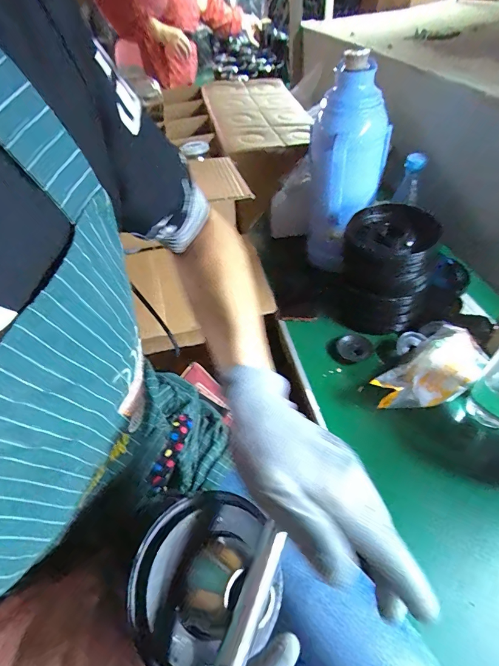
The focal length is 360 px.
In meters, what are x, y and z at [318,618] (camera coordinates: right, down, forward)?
(0.061, 0.251, 0.317)

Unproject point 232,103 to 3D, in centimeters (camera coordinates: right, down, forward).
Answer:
(-4.2, -56.2, 88.1)

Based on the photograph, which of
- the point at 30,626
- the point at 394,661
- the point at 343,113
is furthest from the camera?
the point at 343,113

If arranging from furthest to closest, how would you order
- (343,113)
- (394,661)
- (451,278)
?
(451,278) → (343,113) → (394,661)

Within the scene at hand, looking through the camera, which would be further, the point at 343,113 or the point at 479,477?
the point at 343,113

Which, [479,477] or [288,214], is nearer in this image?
[479,477]

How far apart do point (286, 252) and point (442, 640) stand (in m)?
0.737

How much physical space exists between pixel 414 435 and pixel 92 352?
0.469 metres

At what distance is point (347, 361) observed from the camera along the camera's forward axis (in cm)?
61.6

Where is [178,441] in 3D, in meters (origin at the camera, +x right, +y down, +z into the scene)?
(-0.083, 0.125, 0.415)

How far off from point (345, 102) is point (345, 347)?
1.293 ft

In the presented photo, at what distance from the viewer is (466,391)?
560 mm

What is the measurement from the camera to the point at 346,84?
1.886ft

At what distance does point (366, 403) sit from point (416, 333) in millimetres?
156

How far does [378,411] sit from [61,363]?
1.516ft

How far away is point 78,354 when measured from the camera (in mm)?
280

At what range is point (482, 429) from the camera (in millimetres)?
524

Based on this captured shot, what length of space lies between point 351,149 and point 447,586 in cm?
60.3

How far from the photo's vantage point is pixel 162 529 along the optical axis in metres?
0.280

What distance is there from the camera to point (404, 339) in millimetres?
620

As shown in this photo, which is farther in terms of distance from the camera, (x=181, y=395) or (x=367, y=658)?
(x=181, y=395)

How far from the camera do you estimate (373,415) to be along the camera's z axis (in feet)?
1.848

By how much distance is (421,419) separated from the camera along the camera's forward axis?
551 mm
